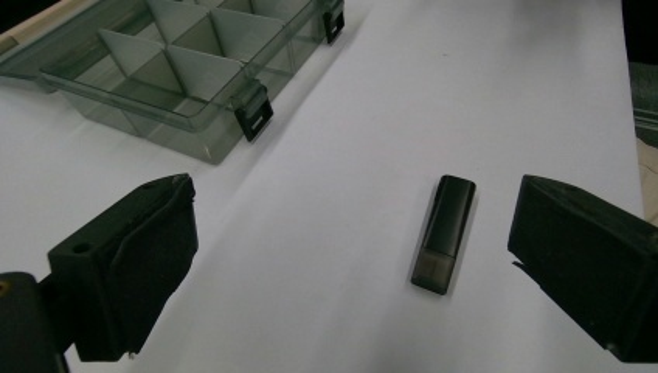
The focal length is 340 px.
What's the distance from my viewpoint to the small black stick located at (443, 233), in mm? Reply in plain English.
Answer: In this image, the depth of the small black stick located at (443, 233) is roughly 161 mm.
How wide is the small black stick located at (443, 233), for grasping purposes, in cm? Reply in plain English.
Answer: Measured across, the small black stick located at (443, 233) comes to 1.7 cm.
